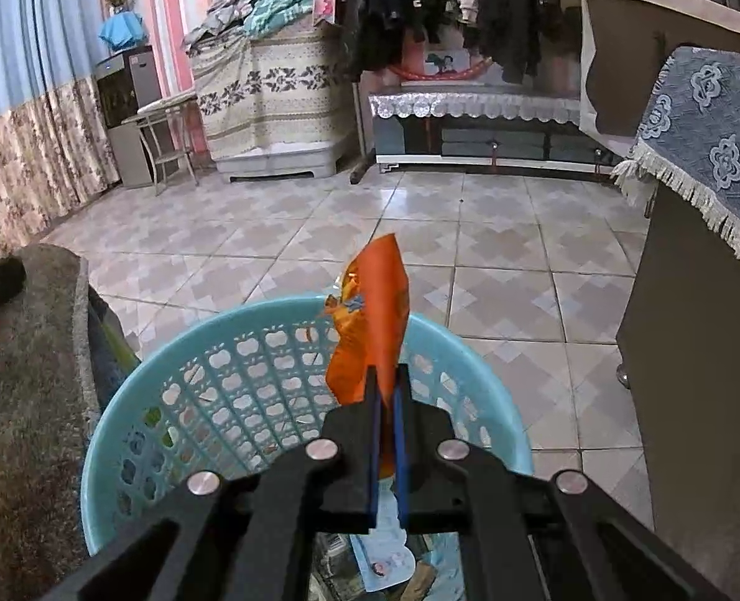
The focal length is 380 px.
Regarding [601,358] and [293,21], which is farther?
[293,21]

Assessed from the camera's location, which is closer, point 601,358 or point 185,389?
point 185,389

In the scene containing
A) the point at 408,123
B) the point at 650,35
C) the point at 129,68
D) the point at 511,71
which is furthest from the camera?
the point at 129,68

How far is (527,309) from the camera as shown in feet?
3.184

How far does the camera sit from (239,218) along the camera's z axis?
1.625m

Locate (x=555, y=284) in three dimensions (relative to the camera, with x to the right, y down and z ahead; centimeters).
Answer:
(54.1, -4.0, 103.1)

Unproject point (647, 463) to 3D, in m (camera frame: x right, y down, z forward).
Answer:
(0.509, 0.316, 0.529)

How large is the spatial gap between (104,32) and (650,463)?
3432 mm

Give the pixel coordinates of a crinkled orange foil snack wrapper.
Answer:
(374, 327)

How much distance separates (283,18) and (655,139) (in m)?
1.629

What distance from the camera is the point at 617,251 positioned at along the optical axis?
1.124 m

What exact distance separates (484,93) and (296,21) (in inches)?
37.14

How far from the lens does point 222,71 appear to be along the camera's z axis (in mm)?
1601

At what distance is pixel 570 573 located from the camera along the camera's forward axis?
0.155 feet

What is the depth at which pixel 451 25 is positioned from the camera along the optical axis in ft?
5.124

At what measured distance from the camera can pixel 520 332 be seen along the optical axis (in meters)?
0.908

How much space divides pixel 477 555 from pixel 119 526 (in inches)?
8.20

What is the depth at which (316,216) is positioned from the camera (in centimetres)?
154.0
